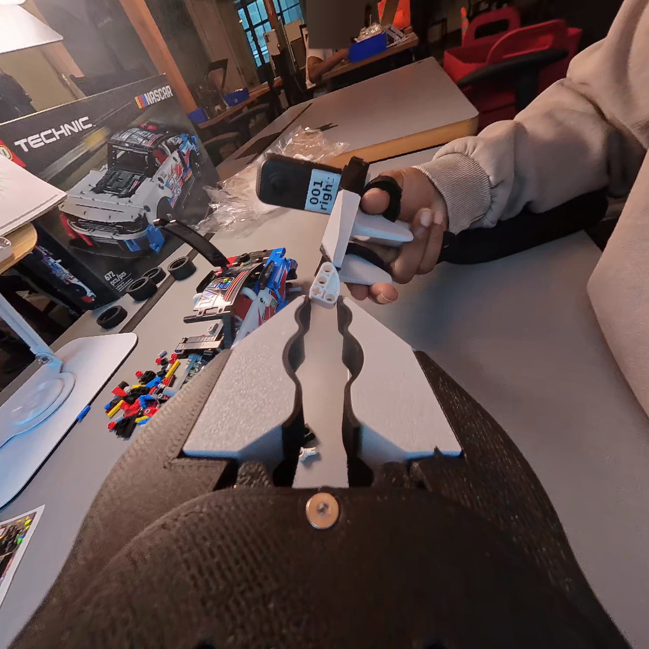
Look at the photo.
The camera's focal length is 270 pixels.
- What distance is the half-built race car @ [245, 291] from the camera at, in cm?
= 28.4
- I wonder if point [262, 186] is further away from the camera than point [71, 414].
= No
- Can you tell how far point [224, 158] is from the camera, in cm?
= 100.3
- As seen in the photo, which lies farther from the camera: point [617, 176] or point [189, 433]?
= point [617, 176]
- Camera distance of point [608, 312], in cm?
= 20.3
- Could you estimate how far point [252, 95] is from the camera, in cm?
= 320.3
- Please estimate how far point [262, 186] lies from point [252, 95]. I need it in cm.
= 397.9
